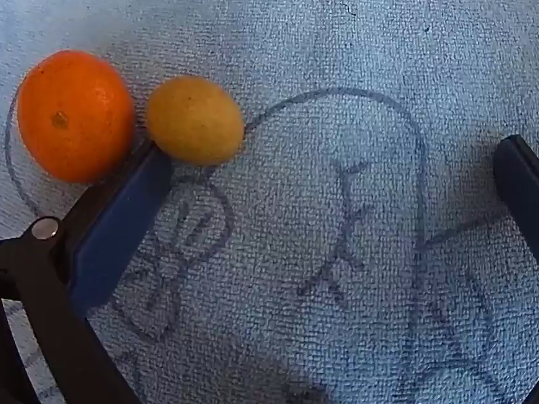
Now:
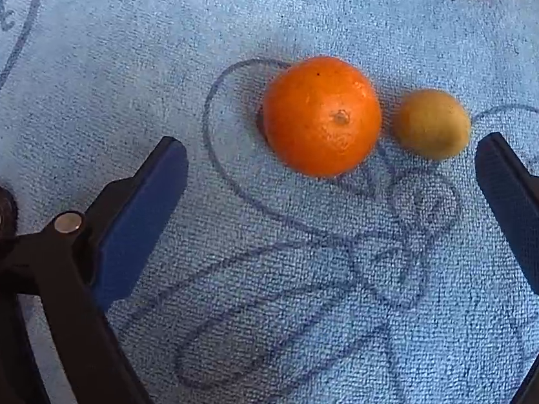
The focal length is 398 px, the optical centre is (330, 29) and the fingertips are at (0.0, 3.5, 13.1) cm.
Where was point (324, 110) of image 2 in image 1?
[44, 113]
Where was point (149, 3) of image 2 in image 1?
out of view
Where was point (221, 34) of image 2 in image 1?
[33, 35]
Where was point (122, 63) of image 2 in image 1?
out of view
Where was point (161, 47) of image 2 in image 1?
out of view
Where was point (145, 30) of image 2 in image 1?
out of view
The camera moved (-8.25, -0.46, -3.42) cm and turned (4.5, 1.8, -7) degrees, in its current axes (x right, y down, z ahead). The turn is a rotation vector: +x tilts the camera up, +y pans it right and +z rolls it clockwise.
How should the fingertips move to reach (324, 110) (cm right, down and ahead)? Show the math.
Match in image 1: (44, 113)
Lens distortion: too large to triangulate
Depth ≈ 11.6 cm
Right of the camera = (x − centre x) × depth / focal length = (324 − 330) × 11.6 / 398 = -0.2 cm
Down from the camera = (y − centre y) × depth / focal length = (110 − 29) × 11.6 / 398 = 2.4 cm
Offset = (right, down, depth) − fingertips = (-0.2, 2.4, 11.6) − (0.0, 3.5, 13.1) = (-0.2, -1.1, -1.5) cm
Between the fingers? maybe
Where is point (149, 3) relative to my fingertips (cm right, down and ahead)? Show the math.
Match in image 1: out of view, so can't triangulate
Depth ≈ 16.1 cm
Right of the camera ≈ -7.9 cm
Down from the camera ≈ -1.1 cm
Offset = (right, down, depth) − fingertips = (-7.9, -1.1, 16.1) − (0.0, 3.5, 13.1) = (-7.9, -4.6, 3.0) cm
Between the fingers? no
